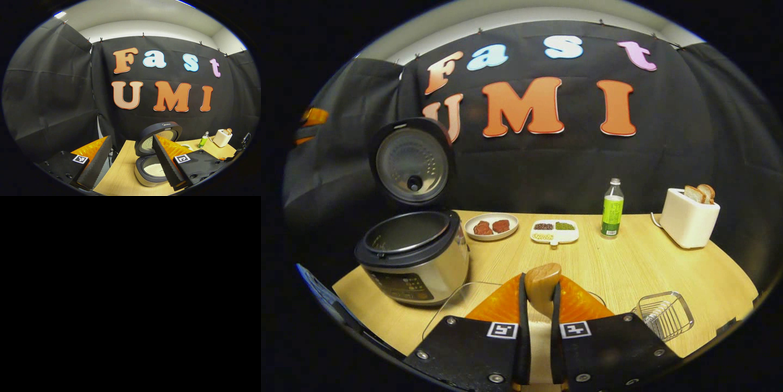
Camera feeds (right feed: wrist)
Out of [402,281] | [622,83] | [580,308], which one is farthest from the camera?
[622,83]

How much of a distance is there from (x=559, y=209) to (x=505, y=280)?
1.601ft

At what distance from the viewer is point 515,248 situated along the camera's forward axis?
1.624 ft

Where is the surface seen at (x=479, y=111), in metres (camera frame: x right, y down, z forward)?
(-0.211, -0.452, 0.722)

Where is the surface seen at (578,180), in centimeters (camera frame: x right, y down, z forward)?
(23.7, -7.6, 70.6)

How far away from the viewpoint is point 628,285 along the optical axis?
0.271 meters

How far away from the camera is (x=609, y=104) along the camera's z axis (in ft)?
1.860

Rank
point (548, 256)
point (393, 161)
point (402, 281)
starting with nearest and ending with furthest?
point (402, 281) → point (393, 161) → point (548, 256)

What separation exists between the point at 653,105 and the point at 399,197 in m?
1.021

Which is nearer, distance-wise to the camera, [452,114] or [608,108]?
[608,108]

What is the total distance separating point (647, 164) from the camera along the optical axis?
1.969 feet

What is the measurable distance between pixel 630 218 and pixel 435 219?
694 mm

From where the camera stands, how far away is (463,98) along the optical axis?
2.354ft

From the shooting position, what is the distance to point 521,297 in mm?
95

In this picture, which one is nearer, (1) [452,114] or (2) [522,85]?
(2) [522,85]

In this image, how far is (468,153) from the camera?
2.634ft

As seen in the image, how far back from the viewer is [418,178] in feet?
1.202

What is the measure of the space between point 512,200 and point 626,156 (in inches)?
21.97

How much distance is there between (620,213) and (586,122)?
438 millimetres

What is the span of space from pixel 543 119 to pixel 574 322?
0.745 metres

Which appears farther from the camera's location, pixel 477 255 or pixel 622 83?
pixel 622 83

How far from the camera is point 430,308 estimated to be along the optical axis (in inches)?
9.74

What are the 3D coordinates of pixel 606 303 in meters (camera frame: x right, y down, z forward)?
(0.156, 0.230, 0.239)
